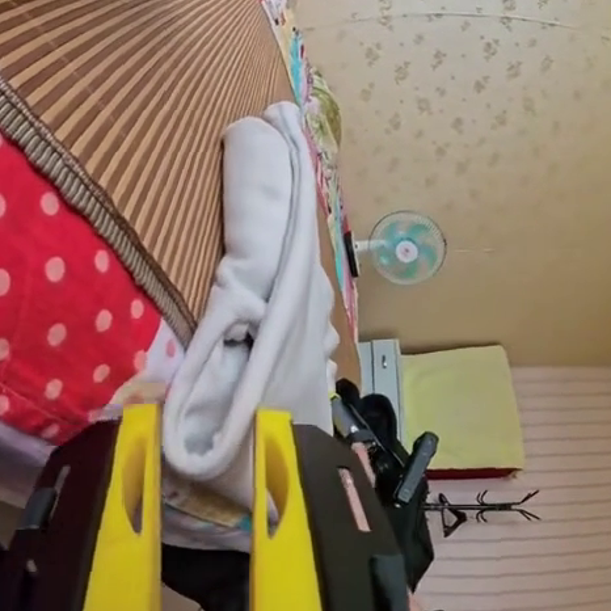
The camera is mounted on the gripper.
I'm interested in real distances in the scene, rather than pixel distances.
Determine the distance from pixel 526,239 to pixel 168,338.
264 centimetres.
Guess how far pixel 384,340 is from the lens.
304 centimetres.
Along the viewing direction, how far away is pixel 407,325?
302 centimetres.
